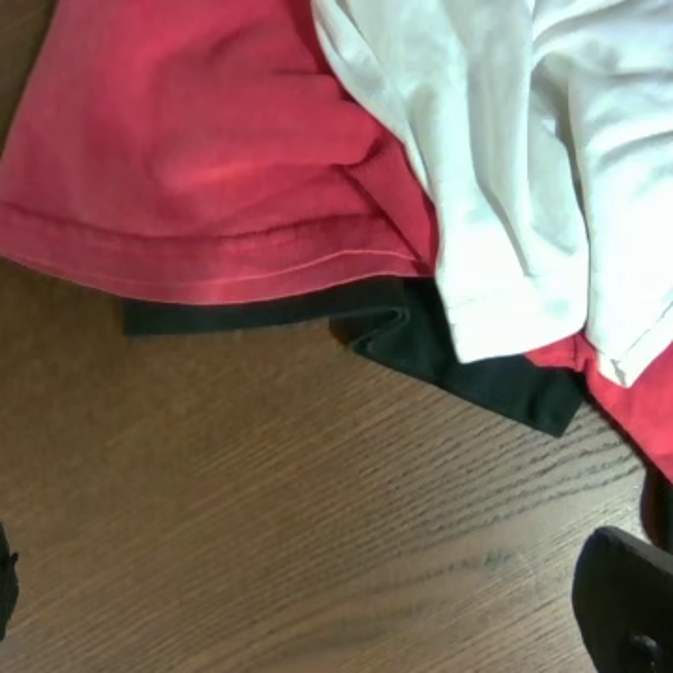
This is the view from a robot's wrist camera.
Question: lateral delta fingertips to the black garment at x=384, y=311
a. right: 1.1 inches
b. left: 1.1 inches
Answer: a. right: 1.1 inches

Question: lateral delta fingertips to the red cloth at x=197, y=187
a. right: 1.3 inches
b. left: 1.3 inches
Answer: b. left: 1.3 inches

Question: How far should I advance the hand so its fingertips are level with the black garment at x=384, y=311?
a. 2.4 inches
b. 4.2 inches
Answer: b. 4.2 inches

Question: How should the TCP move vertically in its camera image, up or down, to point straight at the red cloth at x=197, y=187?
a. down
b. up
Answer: b. up

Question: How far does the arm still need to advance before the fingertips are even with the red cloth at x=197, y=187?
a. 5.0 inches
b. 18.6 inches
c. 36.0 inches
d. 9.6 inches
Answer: a. 5.0 inches

